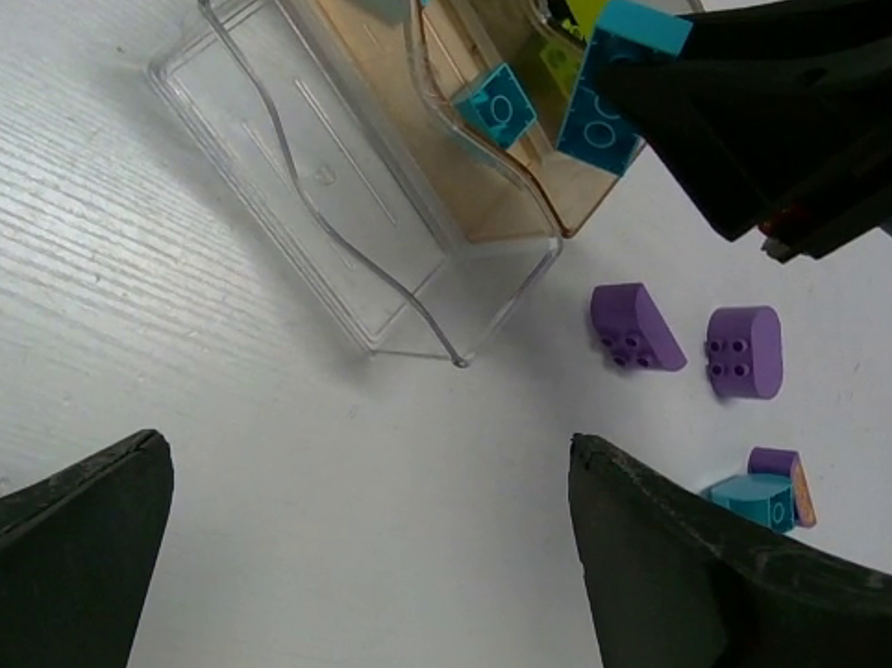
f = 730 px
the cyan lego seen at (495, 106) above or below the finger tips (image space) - Above.
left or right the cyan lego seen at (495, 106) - Right.
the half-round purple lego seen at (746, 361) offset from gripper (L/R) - 23.5 cm to the right.
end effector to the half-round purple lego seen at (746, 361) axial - 22.3 cm.
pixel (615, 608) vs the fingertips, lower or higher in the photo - Lower.
